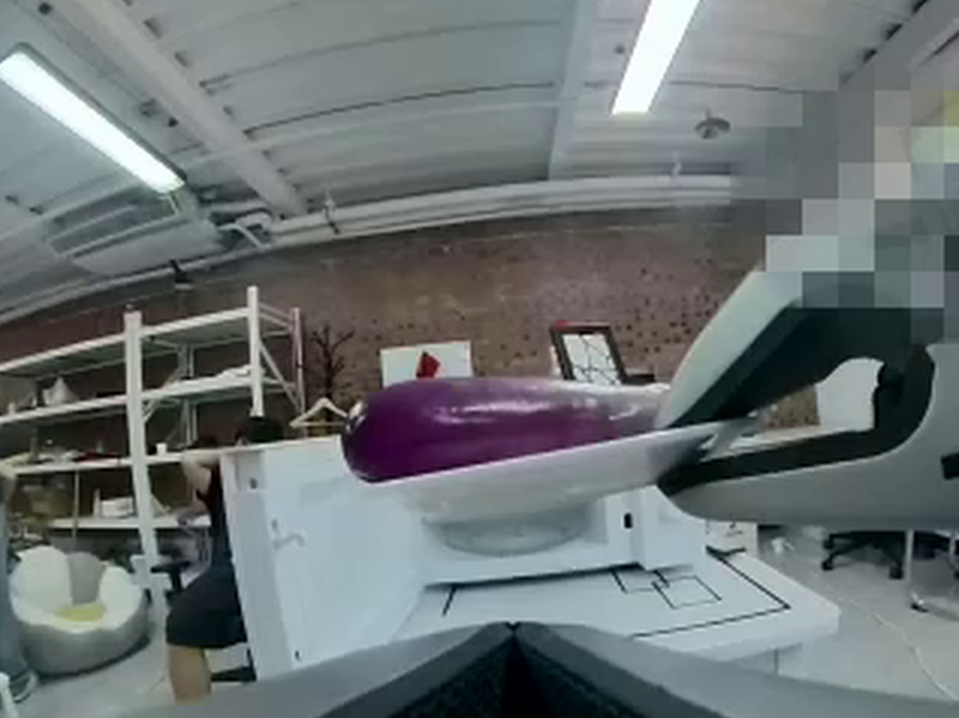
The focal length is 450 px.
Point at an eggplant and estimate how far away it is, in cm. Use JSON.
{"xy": [408, 429], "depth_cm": 15.5}
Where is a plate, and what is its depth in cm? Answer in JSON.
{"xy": [541, 484], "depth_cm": 15.4}
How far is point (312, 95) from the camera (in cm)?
206.5
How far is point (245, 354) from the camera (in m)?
3.095
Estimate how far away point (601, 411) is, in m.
0.167
